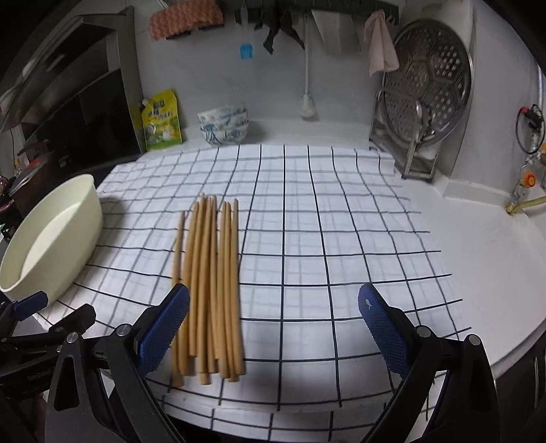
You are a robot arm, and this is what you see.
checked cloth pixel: (307,211)
